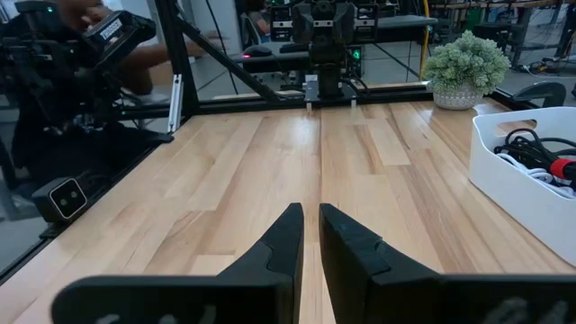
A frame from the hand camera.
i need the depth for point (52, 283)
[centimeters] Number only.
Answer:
27.7
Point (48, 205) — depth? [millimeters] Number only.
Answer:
350
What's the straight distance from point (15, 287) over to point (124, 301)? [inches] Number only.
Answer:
14.0
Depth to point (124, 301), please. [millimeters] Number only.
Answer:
35
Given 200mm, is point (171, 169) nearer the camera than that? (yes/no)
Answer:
no
